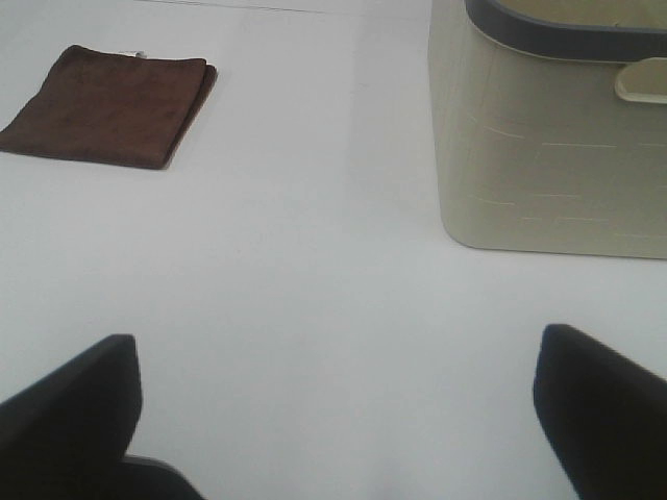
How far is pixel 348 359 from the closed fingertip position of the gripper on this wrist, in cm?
26.4

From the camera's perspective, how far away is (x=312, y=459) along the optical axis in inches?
13.11

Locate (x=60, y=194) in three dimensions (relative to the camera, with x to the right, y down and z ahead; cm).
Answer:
(-24.5, -3.4, 47.3)

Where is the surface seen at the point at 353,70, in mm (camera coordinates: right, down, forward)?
(23, -189, 611)

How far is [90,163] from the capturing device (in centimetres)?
50.0

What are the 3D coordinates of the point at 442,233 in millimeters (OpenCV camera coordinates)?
(95, 1, 454)

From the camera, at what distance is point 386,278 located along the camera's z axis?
0.423 meters

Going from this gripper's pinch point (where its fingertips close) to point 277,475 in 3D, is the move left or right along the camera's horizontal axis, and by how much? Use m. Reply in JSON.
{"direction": "left", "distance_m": 0.035}

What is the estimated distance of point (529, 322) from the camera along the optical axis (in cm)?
39.8

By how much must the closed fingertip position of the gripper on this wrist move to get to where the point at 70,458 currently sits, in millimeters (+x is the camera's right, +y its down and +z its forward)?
(-46, 8, -30)

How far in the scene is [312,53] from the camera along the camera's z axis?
24.82 inches

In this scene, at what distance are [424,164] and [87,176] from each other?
0.319 metres

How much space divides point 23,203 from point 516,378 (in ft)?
1.420

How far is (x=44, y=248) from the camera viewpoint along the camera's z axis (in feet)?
1.427

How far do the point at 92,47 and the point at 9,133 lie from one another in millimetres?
165

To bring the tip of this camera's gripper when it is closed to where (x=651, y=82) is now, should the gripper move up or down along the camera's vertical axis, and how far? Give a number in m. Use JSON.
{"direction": "up", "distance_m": 0.113}

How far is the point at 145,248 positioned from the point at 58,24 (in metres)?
0.392

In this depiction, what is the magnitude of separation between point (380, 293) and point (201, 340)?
0.141 meters

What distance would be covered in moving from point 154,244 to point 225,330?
107mm

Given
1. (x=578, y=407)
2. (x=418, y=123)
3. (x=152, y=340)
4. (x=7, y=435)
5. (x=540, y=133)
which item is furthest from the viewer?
(x=418, y=123)

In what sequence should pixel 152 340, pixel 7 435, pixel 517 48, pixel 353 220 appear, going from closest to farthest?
1. pixel 7 435
2. pixel 517 48
3. pixel 152 340
4. pixel 353 220

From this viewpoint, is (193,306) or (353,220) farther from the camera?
(353,220)

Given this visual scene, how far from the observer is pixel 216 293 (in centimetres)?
41.1

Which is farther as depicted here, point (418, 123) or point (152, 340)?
point (418, 123)

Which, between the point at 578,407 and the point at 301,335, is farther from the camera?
the point at 301,335

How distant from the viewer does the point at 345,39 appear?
653 mm

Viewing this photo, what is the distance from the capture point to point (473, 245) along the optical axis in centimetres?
43.6
